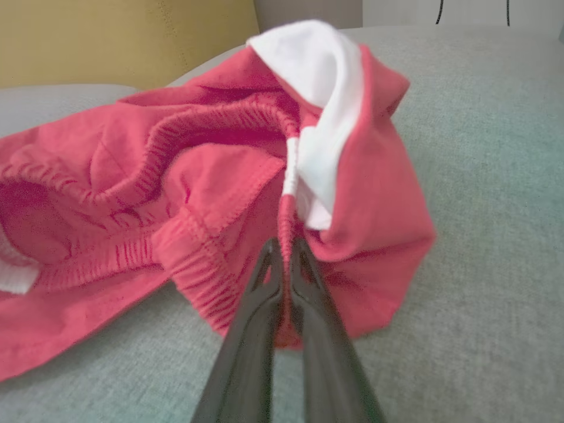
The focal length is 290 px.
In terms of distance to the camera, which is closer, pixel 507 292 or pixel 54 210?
pixel 507 292

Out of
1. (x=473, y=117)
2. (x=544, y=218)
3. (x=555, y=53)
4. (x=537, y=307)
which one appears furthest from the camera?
(x=555, y=53)

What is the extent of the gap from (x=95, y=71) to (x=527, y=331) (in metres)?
0.838

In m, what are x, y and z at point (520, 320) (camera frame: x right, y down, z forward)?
(0.086, 0.039, 0.097)

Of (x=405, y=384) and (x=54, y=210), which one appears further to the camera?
(x=54, y=210)

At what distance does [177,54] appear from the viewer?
0.558 metres

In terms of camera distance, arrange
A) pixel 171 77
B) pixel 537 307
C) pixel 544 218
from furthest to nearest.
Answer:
pixel 171 77, pixel 544 218, pixel 537 307

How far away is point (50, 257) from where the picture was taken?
13.8 cm

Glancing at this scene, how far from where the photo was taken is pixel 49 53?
2.270 feet

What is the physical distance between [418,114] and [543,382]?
0.547 ft

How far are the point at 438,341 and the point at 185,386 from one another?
0.287ft

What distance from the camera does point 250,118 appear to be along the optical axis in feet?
0.419

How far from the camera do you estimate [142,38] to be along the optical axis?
544 mm

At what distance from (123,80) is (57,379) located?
0.685 meters

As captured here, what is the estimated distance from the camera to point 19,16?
65.5 cm

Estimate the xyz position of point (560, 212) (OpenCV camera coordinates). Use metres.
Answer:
(0.130, 0.001, 0.128)

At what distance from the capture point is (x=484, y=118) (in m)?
0.187

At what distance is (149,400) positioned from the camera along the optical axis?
3.62 inches

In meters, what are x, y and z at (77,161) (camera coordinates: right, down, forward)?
(-0.103, -0.025, 0.144)

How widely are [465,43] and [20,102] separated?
2.435 feet

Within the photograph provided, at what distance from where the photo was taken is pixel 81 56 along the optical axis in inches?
25.31

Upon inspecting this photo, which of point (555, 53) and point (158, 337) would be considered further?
point (555, 53)
